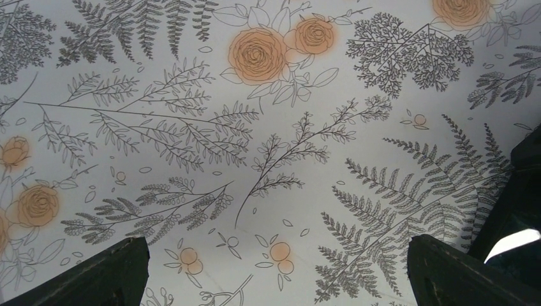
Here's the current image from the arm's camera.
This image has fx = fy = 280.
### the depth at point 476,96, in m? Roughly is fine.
Approximately 0.18 metres.

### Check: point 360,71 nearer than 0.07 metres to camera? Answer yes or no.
No

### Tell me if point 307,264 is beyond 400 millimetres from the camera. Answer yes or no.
No

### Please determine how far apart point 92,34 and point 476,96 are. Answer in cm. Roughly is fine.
roughly 27 centimetres

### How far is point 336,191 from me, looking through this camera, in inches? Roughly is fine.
Around 7 inches.

